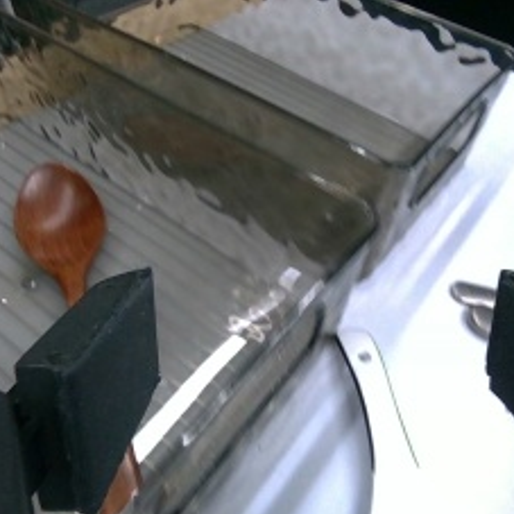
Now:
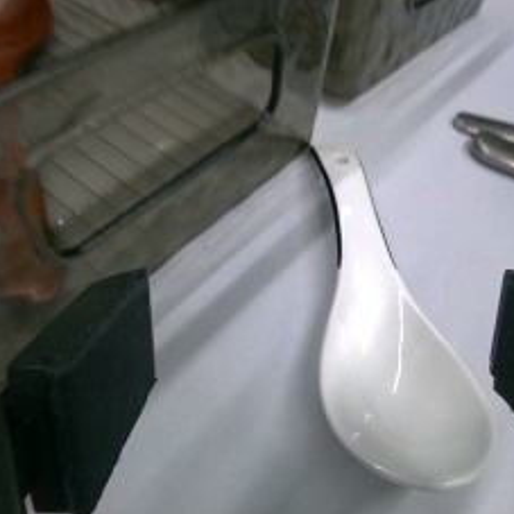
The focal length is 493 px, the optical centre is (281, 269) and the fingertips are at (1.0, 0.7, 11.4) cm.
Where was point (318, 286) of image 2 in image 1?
[355, 484]
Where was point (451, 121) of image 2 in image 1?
[449, 289]
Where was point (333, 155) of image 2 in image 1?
[357, 350]
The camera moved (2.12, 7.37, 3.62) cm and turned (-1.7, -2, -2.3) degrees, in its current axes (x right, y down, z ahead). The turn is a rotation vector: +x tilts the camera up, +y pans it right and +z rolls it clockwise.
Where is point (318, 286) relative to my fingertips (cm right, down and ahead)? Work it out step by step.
Same point in image 1: (355, 484)
Lens distortion: small
Corrected for the turn = (355, 484) rotated by (1.7, 2, 2.3) degrees = (363, 471)
Parallax in y = 471 - 286 = 185 px
Pixels from centre = 471 - 269 = 202 px
Depth = (focal length * move down - pixels from centre * move ahead) / parallax = (493 * 7.37 - 202 * 3.62) / 185 = (3633.41 - 731.24) / 185 = 2902.17 / 185 = 15.7 cm
Right of the camera = (x - centre x) * depth / focal length = (318 - 281) * 15.7 / 493 = 1.2 cm
Down from the camera = (y - centre y) * depth / focal length = (286 - 269) * 15.7 / 493 = 0.5 cm
From the fingertips = (right, down, depth) - fingertips = (1.2, 0.5, 15.7) - (1.0, 0.7, 11.4) = (0.2, -0.2, 4.3) cm
If I closed now, would that point be between the fingertips? no
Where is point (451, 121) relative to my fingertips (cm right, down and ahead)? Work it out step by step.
Same point in image 1: (449, 289)
Lens distortion: small
Corrected for the turn = (449, 289) rotated by (1.7, 2, 2.3) degrees = (468, 282)
Parallax in y = 282 - 121 = 161 px
Pixels from centre = 282 - 269 = 13 px
Depth = (focal length * move down - pixels from centre * move ahead) / parallax = (493 * 7.37 - 13 * 3.62) / 161 = (3633.41 - 47.06) / 161 = 3586.35 / 161 = 22.3 cm
Right of the camera = (x - centre x) * depth / focal length = (451 - 281) * 22.3 / 493 = 7.7 cm
Down from the camera = (y - centre y) * depth / focal length = (121 - 269) * 22.3 / 493 = -6.7 cm
From the fingertips = (right, down, depth) - fingertips = (7.7, -6.7, 22.3) - (1.0, 0.7, 11.4) = (6.7, -7.4, 10.9) cm
If I closed now, would that point be between the fingertips? no
